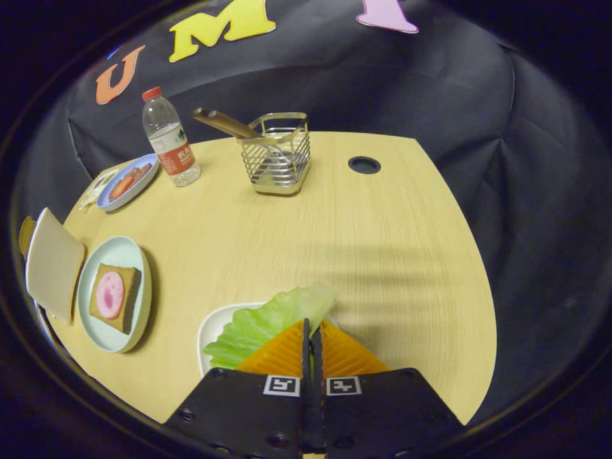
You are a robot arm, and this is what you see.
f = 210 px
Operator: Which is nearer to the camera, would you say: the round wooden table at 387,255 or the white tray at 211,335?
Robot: I'd say the white tray.
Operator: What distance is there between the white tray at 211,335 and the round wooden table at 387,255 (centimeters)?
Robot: 21.7 cm or so.
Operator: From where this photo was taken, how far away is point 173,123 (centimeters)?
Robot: Estimated at 23.6 cm.
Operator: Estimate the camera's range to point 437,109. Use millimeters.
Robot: Around 414 mm.
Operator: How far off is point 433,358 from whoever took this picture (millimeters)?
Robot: Close to 134 mm.
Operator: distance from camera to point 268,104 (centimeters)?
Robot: Depth: 48.0 cm.
